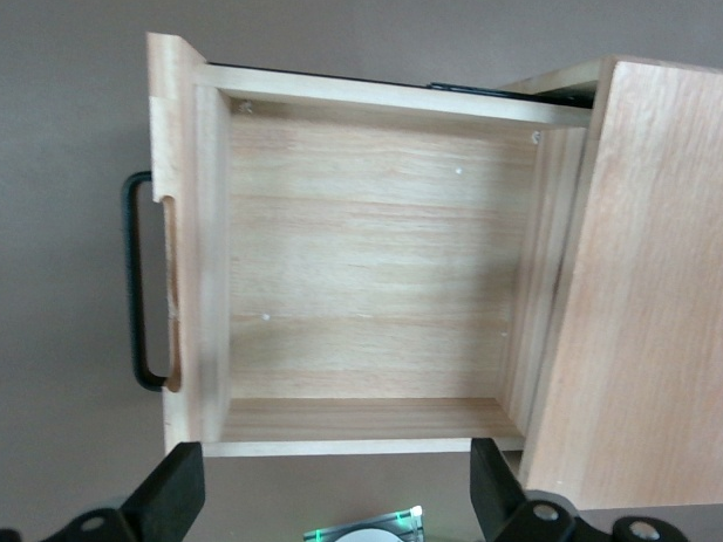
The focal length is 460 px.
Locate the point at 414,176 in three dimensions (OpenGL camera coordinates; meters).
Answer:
(0.045, 0.080, -0.387)

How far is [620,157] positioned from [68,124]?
1.878ft

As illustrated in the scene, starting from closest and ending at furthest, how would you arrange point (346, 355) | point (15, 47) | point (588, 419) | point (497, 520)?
point (497, 520) → point (588, 419) → point (346, 355) → point (15, 47)

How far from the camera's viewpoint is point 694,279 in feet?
1.036

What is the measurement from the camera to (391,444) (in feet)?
1.243

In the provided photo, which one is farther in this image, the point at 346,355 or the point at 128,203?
the point at 346,355

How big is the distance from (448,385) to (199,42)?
473 mm

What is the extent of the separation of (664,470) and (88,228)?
0.658 metres

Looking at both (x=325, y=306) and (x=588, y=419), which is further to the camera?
(x=325, y=306)

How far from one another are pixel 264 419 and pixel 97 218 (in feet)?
1.164

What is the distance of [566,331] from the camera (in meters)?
0.312

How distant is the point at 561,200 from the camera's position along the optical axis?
0.347m

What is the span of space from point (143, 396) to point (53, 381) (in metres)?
0.116

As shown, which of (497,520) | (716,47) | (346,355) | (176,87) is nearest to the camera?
(497,520)

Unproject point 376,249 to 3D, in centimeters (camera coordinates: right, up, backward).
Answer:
(1.4, 1.8, -40.1)

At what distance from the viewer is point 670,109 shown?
27.9 cm

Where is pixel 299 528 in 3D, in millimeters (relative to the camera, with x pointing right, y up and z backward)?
(-101, -418, -726)

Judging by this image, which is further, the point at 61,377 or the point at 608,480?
the point at 61,377

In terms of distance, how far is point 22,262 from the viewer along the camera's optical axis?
56.8cm

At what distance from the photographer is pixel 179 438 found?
313 millimetres

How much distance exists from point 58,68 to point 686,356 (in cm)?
68.0

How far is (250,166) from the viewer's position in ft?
1.206

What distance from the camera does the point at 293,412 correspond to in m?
0.407
